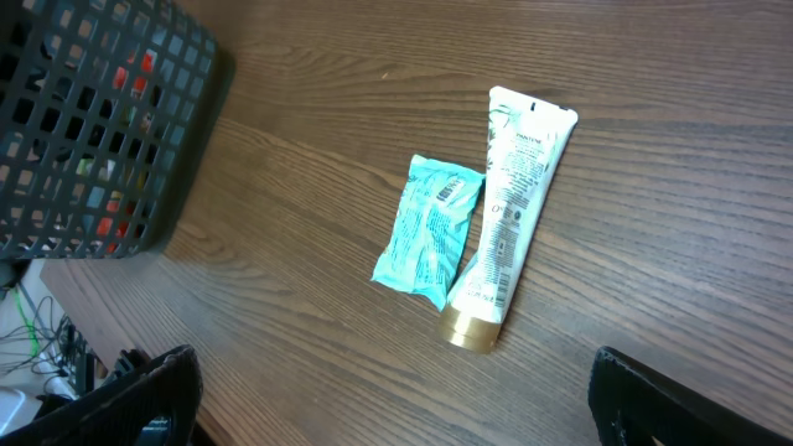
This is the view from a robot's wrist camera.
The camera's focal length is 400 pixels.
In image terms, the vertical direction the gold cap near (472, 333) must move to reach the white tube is up.
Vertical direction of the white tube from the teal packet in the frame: up
